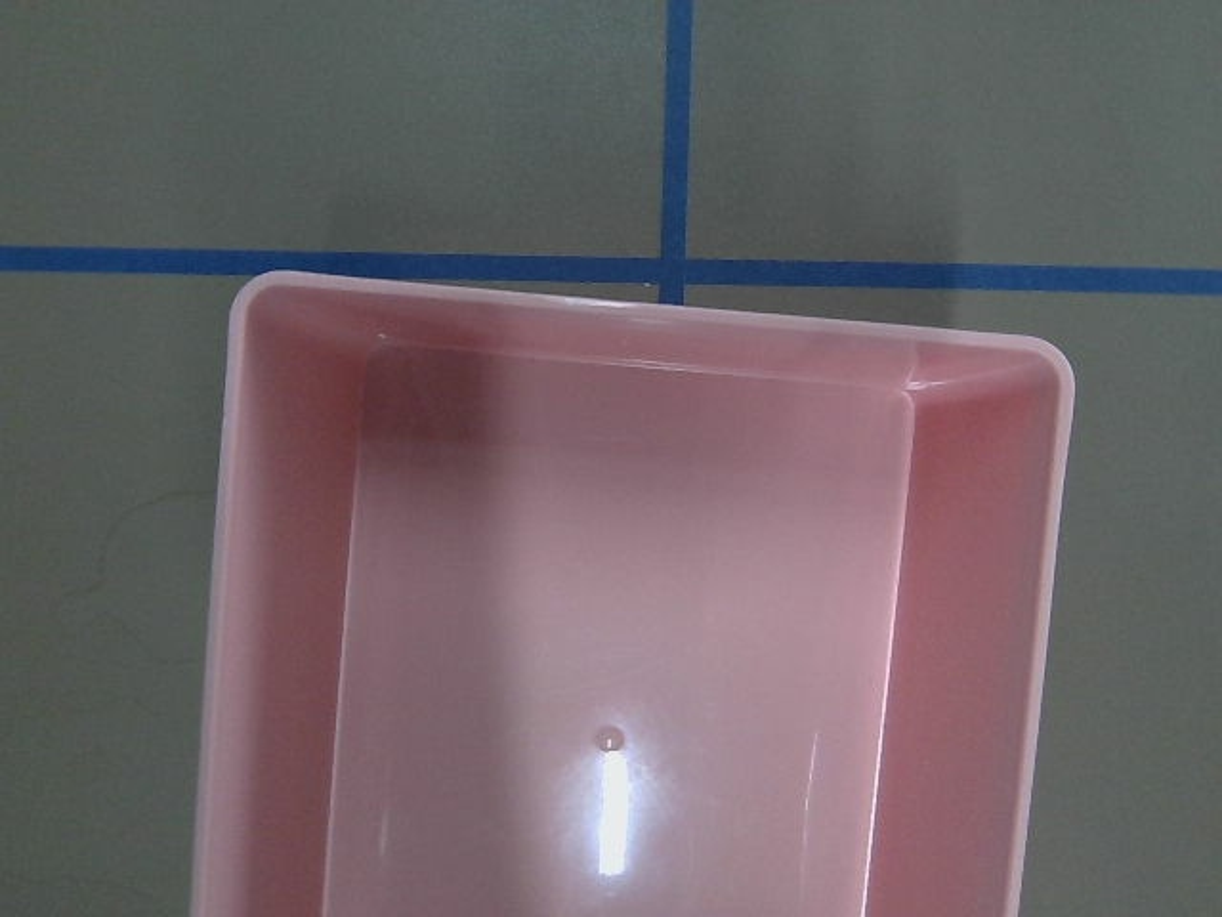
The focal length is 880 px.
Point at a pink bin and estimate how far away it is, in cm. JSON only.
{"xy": [621, 610], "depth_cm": 36.0}
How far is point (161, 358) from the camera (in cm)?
35.9
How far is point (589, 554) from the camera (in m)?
0.359
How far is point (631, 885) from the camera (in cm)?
36.6
